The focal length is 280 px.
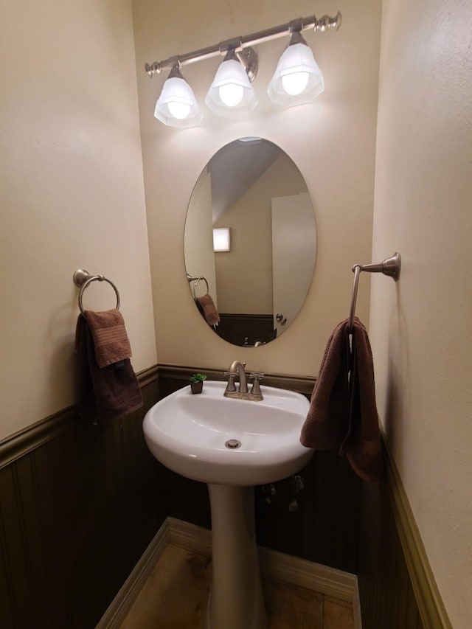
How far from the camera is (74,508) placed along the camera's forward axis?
3.18ft

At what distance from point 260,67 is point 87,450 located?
1.59m

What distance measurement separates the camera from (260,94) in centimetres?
109

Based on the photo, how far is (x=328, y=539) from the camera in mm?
1208

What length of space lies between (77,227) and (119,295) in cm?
27

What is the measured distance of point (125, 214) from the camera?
1.20 metres

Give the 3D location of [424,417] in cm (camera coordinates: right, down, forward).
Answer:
(31, 17, 46)

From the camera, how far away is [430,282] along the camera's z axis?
0.44 meters

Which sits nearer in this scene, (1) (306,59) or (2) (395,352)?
(2) (395,352)

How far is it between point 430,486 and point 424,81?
658 millimetres

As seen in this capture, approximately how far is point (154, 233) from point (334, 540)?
1.58 m

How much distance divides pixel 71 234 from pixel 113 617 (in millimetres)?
1489

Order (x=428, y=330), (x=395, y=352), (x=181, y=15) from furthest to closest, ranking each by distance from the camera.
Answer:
(x=181, y=15) > (x=395, y=352) > (x=428, y=330)

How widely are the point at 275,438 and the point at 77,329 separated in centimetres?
79

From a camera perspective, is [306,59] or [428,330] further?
[306,59]

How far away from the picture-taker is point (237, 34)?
3.59ft

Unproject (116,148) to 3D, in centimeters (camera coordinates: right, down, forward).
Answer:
(-48, -67, 114)

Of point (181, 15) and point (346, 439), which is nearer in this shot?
point (346, 439)

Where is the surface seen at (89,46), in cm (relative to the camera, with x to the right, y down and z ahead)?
(-52, -96, 100)

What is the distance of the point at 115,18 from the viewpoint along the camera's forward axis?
1.11 m

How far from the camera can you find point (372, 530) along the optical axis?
0.86 metres

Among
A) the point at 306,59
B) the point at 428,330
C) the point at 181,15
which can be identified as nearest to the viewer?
the point at 428,330

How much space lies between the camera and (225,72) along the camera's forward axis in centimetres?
101
